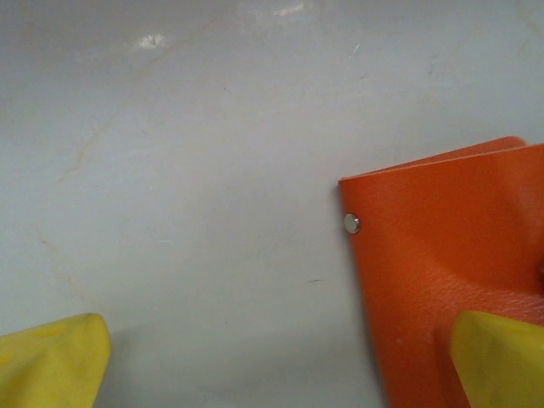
the small metal stud at (351, 223) z distance from camera - 10.9 cm
camera depth of the card holder at (446, 265) - 10.7 cm
lens-to-point at (106, 157) distance - 10.9 cm
farther of the point at (493, 372) and the point at (432, 212) - the point at (432, 212)
camera range to the point at (520, 385) - 6.9 cm
lens-to-point at (10, 279) distance - 10.7 cm
the point at (520, 385)–the card holder at (446, 265) distance - 4.2 cm
